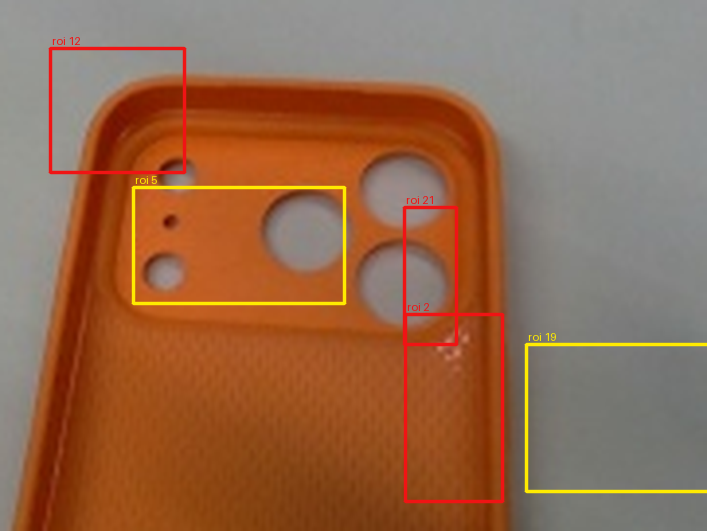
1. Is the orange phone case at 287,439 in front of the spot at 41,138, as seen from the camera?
Yes.
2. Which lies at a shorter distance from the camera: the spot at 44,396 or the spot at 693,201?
spot at 44,396
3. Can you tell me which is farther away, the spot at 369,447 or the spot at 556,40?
spot at 556,40
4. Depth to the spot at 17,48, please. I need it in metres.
0.176
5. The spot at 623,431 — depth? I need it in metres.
0.146
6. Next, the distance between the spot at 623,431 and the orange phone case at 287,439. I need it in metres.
0.056
